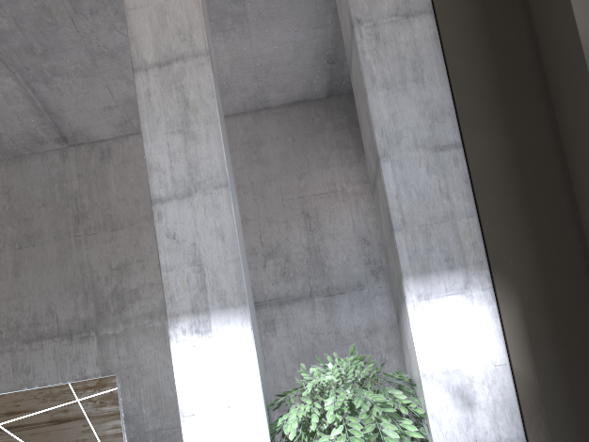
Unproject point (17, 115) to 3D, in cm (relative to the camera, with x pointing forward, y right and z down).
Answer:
(729, -243, -92)

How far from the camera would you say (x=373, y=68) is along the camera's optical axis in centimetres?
433

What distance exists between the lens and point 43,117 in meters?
7.40

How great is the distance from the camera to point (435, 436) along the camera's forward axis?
372 centimetres

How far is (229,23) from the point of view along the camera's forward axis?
662 centimetres

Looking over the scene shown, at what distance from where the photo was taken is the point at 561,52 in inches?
157

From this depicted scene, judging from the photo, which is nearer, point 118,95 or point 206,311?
point 206,311

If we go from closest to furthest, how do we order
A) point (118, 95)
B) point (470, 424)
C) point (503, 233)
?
point (470, 424), point (503, 233), point (118, 95)

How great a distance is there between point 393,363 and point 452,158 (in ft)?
11.3

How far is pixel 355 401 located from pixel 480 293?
2.54 feet

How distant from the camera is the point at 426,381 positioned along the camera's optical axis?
381cm

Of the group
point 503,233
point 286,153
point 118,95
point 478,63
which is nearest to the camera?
point 503,233

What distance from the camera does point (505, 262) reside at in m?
3.97

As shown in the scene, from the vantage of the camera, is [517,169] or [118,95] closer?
[517,169]

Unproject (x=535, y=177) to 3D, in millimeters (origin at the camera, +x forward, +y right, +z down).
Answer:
(4102, 1142, -195)

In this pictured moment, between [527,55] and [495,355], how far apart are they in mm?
1505

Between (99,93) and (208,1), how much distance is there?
57.7 inches

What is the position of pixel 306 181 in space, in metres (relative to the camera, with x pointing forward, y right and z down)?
(7.80, 0.10, -0.35)

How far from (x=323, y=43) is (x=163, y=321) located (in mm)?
2754

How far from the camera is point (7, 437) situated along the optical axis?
7.10 m

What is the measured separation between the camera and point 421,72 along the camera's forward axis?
14.1 feet

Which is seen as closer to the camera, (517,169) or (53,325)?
(517,169)

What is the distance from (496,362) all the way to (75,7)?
3.98 m
